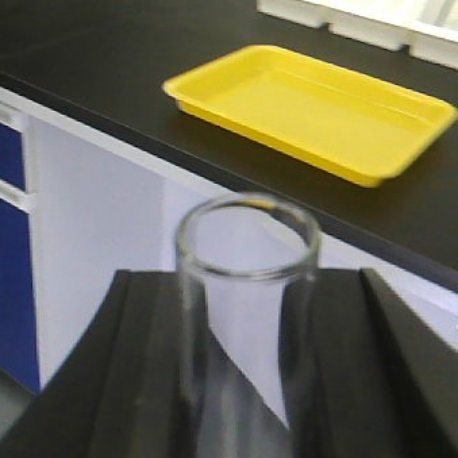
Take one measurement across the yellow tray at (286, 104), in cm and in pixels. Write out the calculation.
Real size ~ 34.6 cm
Endpoints: (187, 71), (423, 150)
Size in pixels = sqrt((423 - 187)**2 + (150 - 71)**2) = 249 px
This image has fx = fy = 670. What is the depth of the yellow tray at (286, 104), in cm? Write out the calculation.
Depth = focal length * real size / size in pixels = 670 * 34.6 / 249 = 93.1 cm
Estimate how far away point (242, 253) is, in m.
0.111
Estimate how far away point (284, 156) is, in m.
0.836
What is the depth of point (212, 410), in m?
0.102
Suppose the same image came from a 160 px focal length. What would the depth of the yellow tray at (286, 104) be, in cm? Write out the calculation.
Depth = focal length * real size / size in pixels = 160 * 34.6 / 249 = 22.2 cm
